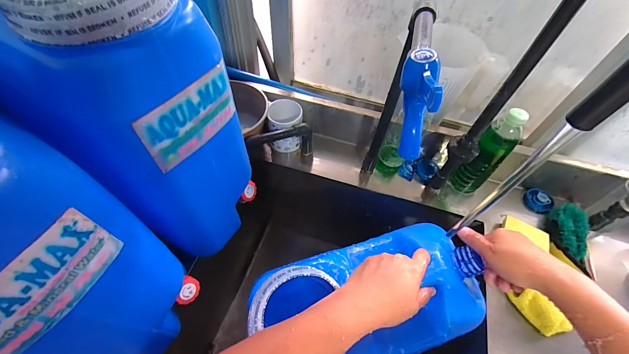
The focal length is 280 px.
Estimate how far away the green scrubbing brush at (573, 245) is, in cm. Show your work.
Opposite edges: (578, 204), (585, 274)
Physical size parallel to the image plane ≈ 13.8 cm
Size in the image = √((585 - 578)² + (274 - 204)²) = 70 px
Depth = focal length · physical size / size in the image = 280 · 13.8 / 70 = 55.2 cm
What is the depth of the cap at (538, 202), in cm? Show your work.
Opposite edges: (522, 200), (554, 200)
Physical size parallel to the image plane ≈ 7.0 cm
Size in the image = 554 - 522 = 32 px
Depth = focal length · physical size / size in the image = 280 · 7.0 / 32 = 61.2 cm
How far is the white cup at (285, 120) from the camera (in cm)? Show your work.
Opposite edges: (284, 98), (284, 153)
Physical size parallel to the image plane ≈ 12.5 cm
Size in the image = 153 - 98 = 55 px
Depth = focal length · physical size / size in the image = 280 · 12.5 / 55 = 63.6 cm
